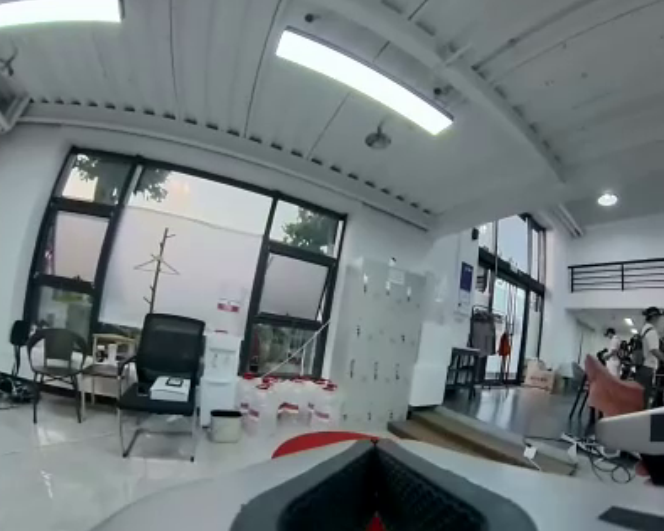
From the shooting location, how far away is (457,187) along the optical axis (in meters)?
2.77

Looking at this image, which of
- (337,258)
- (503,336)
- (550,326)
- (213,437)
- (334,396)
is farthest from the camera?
(550,326)

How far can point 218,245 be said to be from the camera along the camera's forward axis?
9.191 feet

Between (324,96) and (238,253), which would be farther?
(238,253)

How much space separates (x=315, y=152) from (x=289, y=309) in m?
1.79

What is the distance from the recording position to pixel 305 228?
127.90 inches

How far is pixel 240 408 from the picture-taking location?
80.26 inches

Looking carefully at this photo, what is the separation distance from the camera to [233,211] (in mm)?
2938

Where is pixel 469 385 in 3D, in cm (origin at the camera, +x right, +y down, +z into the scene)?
(205.5, 175.4, 316.3)

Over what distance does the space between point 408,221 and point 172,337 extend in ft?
9.91

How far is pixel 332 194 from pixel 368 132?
95.3 centimetres

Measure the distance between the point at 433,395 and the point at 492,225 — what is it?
3.98m

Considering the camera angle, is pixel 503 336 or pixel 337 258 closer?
pixel 337 258

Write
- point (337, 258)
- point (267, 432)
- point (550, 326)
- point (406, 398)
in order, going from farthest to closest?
point (550, 326)
point (337, 258)
point (406, 398)
point (267, 432)

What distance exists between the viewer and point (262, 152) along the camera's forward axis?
9.020ft

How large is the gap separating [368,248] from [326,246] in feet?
1.76

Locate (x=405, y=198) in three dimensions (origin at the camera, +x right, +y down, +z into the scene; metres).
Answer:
(0.943, -0.917, 3.302)

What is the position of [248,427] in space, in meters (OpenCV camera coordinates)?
(-0.777, 1.371, 1.911)

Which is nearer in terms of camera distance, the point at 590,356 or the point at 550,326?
the point at 590,356

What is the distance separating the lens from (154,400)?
1.30 metres

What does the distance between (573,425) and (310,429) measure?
294.5 cm

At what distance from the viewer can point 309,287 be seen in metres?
3.13

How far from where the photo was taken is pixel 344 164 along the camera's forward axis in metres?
2.92
